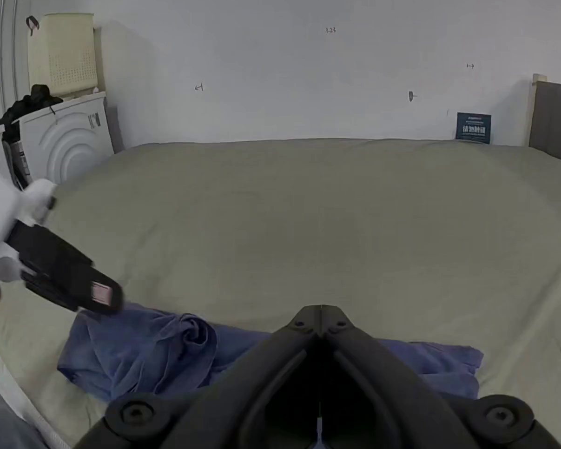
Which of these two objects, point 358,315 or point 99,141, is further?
point 99,141

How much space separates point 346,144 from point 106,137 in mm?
1292

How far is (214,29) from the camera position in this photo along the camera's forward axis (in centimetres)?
96.1

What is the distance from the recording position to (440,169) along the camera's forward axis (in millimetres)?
623

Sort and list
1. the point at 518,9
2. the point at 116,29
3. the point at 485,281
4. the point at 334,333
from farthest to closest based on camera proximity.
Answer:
the point at 116,29 → the point at 518,9 → the point at 485,281 → the point at 334,333

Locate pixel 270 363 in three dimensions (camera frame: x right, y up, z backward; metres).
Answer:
(-0.004, -0.042, -0.074)

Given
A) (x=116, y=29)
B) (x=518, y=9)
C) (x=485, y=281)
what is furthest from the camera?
(x=116, y=29)

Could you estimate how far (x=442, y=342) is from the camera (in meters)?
0.236

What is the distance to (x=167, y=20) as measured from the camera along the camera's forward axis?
97.9cm

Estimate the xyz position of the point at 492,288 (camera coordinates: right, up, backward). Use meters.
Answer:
(0.278, -0.097, -0.272)

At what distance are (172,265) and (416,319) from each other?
360 mm

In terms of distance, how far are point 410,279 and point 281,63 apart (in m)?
1.019

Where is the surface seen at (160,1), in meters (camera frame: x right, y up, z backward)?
(-0.669, 1.072, -0.928)

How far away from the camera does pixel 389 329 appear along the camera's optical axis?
266 millimetres

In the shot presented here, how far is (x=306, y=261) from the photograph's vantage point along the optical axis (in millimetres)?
386

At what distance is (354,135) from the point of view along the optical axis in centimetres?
106.7

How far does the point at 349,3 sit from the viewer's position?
2.540ft

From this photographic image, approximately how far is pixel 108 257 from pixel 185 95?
3.323 ft

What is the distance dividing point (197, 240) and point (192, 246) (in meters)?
0.017

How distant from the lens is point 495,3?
562 millimetres

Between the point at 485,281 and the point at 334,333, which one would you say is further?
the point at 485,281

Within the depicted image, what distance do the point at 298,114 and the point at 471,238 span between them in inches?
35.96
